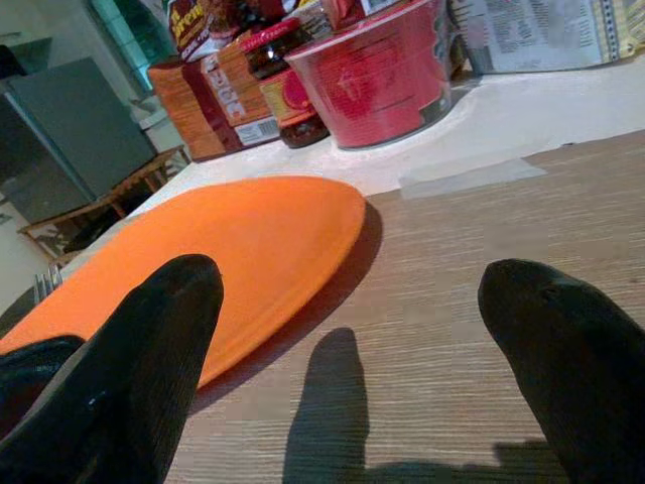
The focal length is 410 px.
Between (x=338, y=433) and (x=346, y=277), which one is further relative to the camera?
(x=346, y=277)

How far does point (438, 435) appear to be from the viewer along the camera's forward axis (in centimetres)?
10.3

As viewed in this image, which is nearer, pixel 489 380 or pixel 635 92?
pixel 489 380

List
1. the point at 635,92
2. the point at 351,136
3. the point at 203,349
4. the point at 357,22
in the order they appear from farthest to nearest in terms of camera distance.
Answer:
the point at 351,136 → the point at 357,22 → the point at 635,92 → the point at 203,349

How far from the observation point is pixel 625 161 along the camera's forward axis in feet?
0.554

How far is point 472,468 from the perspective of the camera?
94 millimetres

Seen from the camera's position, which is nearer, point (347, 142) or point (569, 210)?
point (569, 210)

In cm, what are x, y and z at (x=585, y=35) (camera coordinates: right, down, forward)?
(17.0, -13.0, 26.1)

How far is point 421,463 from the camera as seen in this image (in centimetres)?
9.9

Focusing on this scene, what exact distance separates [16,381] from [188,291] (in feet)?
0.387

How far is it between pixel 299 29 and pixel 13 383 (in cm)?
34.1

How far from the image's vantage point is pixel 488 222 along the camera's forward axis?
17.2 cm

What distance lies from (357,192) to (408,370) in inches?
4.42

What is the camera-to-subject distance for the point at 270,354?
6.13 inches

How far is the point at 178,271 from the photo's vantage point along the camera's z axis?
3.36 inches

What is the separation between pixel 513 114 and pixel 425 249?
0.148 m

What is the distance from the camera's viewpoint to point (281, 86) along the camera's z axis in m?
0.375

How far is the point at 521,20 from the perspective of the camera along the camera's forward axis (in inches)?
11.51

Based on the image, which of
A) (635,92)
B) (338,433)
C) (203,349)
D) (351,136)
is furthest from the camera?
(351,136)

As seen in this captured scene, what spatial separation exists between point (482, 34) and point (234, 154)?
0.304 metres

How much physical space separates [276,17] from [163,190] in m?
0.244

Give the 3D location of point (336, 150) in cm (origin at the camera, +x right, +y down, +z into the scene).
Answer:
(1.1, -7.5, 35.5)

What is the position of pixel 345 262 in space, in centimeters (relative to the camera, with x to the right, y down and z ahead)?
(1.0, 1.2, 18.9)
